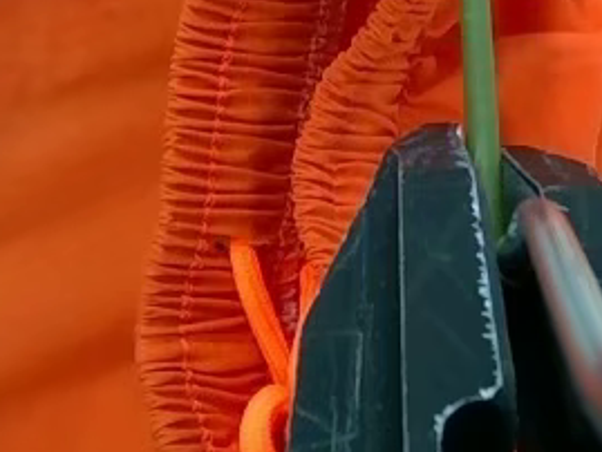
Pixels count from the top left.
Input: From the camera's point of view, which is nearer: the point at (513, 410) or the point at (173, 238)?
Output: The point at (513, 410)
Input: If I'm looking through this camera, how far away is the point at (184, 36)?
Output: 136 mm
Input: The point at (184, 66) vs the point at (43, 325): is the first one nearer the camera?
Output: Yes
